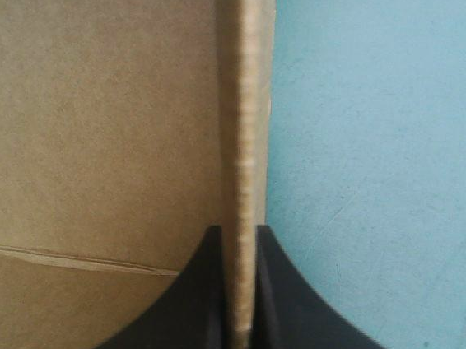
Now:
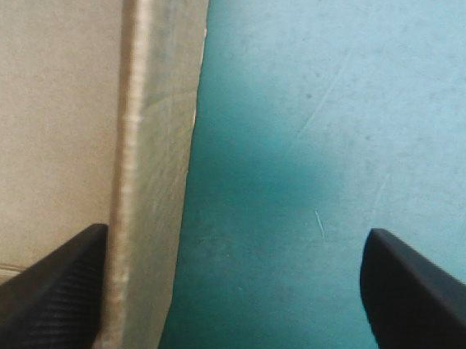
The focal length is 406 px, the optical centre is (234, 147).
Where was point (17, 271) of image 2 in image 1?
[159, 261]
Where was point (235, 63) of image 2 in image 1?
[306, 172]
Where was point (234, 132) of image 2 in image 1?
[298, 208]
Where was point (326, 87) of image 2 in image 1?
[352, 194]
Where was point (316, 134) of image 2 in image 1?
[344, 219]
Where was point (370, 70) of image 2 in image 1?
[377, 190]
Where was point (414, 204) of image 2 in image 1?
[396, 273]
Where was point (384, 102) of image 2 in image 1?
[384, 209]
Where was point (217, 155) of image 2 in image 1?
[287, 218]
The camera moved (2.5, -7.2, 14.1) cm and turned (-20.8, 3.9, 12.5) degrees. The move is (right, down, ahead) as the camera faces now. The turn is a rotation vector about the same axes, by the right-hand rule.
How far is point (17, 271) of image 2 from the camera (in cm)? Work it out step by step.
Same point in image 1: (159, 261)
Lens distortion: small
Without the rotation = (159, 261) rotated by (20.8, -3.9, -12.5) degrees = (144, 128)
Shift in y = 128 - 271 = -143 px
Pixels from centre = 128 - 147 = -19 px
Depth = (focal length × move down - pixels from centre × move ahead) / shift = (406 × (-7.2) - (-19) × 14.1) / (-143) = (-2923.2 - (-267.9)) / (-143) = -2655.3 / (-143) = 18.6 cm
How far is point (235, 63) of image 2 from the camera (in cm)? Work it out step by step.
Same point in image 1: (306, 172)
Lens distortion: small
Without the rotation = (306, 172) rotated by (20.8, -3.9, -12.5) degrees = (268, 8)
Shift in y = 8 - 63 = -55 px
Pixels from centre = 8 - 147 = -139 px
Depth = (focal length × move down - pixels from centre × move ahead) / shift = (406 × (-7.2) - (-139) × 14.1) / (-55) = (-2923.2 - (-1959.9)) / (-55) = -963.3 / (-55) = 17.5 cm
